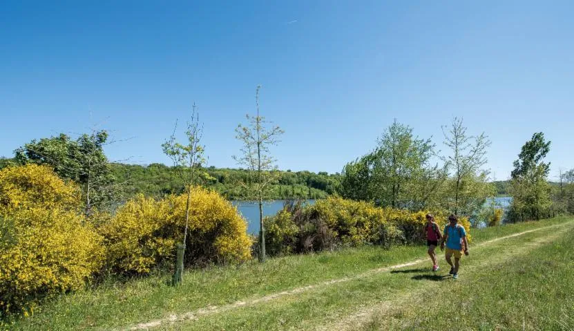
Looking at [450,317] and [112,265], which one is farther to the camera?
[112,265]

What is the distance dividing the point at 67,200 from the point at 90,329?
8.21m

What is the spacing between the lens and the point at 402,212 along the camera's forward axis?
18484 millimetres

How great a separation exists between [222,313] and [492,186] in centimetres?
3255

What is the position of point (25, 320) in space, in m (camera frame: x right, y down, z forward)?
(-6.50, 3.84, 7.07)

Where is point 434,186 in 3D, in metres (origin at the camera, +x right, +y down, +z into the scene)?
(10.86, 1.58, 21.03)

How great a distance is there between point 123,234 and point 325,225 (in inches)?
413

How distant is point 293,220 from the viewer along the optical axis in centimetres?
1702

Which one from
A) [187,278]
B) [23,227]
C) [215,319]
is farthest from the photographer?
[187,278]

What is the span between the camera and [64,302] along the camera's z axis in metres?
8.09

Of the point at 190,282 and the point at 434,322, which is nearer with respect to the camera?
the point at 434,322

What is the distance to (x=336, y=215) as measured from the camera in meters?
17.7

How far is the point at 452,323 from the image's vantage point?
5449mm

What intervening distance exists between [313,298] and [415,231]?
12164 millimetres

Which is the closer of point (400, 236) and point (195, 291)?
point (195, 291)

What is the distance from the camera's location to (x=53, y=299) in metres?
8.27

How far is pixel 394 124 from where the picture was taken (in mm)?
22547

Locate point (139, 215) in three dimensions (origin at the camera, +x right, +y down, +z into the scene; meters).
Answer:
(-6.07, 2.07, 11.69)

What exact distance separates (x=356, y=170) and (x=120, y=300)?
67.5 ft

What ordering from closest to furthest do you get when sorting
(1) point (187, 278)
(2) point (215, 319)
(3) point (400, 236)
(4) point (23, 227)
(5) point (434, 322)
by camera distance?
(5) point (434, 322), (2) point (215, 319), (4) point (23, 227), (1) point (187, 278), (3) point (400, 236)

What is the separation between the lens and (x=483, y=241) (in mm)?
18375

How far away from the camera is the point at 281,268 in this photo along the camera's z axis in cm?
1147

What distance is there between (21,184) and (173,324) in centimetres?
1006
